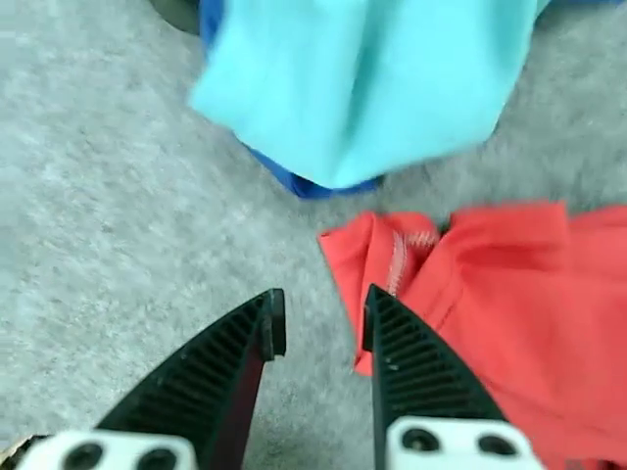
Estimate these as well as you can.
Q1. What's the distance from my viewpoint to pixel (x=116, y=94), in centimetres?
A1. 18.5 cm

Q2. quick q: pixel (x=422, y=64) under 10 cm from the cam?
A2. No

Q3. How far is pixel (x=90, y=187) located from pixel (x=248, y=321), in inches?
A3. 4.8 in

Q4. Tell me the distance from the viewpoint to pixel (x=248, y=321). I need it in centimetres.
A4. 11.5 cm

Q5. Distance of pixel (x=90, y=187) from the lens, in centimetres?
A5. 19.7 cm

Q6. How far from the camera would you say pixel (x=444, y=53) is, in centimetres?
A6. 12.6 cm

